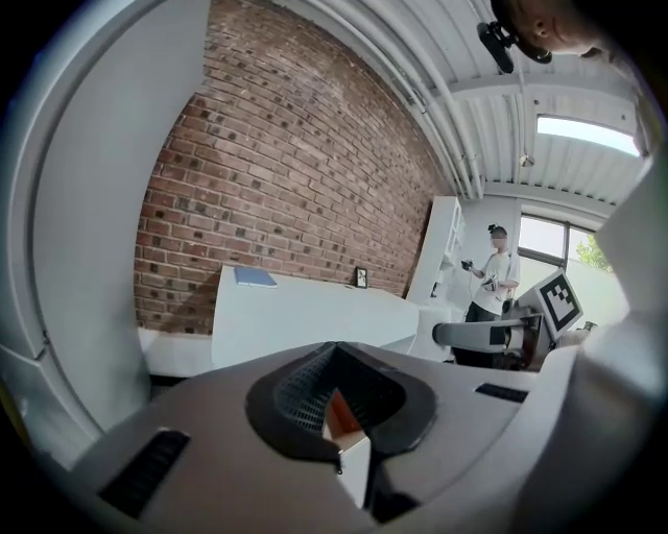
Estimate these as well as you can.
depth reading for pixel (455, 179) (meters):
1.76
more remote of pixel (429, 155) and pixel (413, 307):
pixel (429, 155)
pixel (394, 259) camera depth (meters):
1.39
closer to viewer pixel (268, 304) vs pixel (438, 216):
pixel (268, 304)
